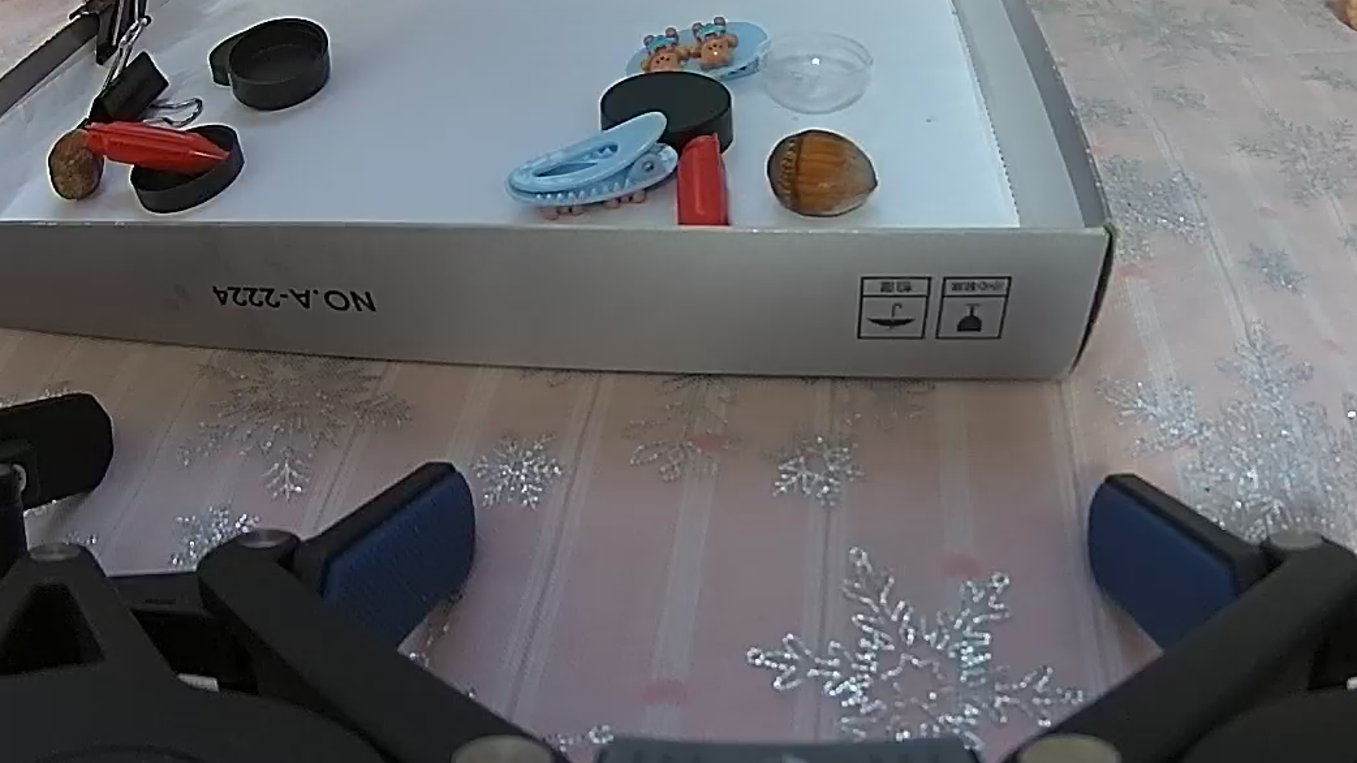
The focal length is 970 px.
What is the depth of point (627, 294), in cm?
16.9
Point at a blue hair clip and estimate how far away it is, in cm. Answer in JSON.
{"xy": [608, 169], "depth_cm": 21.6}
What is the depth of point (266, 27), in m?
0.273
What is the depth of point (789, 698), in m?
0.131
